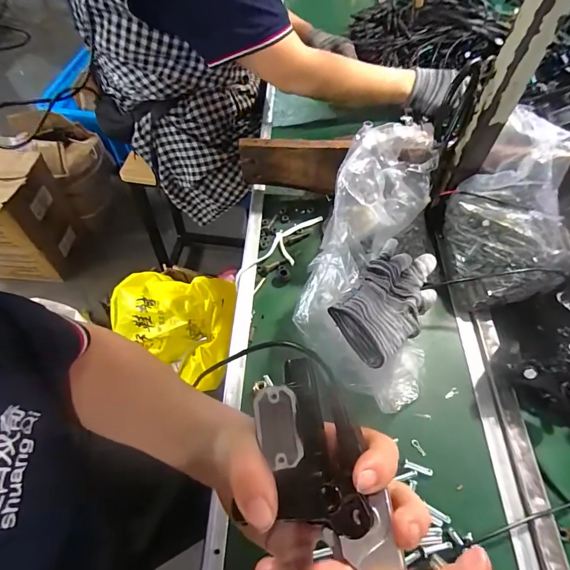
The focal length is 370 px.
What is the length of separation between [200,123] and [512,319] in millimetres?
623

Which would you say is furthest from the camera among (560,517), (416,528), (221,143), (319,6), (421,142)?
(319,6)

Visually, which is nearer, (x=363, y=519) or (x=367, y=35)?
(x=363, y=519)

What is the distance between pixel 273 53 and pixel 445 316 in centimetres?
46.8

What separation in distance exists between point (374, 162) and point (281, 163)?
0.126m

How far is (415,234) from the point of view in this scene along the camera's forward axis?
48.9 cm

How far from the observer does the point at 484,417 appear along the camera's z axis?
385mm

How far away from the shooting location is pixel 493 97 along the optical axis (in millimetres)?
394

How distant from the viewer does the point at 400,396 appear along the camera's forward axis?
0.385m

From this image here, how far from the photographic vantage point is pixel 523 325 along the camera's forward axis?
460mm

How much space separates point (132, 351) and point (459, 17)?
0.920m

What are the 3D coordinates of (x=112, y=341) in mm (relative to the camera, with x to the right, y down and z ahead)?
(-151, 49, 324)

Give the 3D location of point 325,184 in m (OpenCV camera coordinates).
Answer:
(0.060, -0.150, 0.552)

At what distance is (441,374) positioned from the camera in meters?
0.409

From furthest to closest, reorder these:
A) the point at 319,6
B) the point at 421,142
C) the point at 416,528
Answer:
the point at 319,6 > the point at 421,142 > the point at 416,528

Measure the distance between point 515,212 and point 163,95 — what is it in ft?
2.002

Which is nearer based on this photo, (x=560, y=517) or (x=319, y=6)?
(x=560, y=517)

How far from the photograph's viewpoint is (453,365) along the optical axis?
0.418m

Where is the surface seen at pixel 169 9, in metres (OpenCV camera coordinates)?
(-0.170, -0.407, 0.549)

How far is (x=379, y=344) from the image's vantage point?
13.44 inches

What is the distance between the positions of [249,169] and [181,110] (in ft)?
0.909

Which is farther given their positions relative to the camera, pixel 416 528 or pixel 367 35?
pixel 367 35

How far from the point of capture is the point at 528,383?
14.62 inches
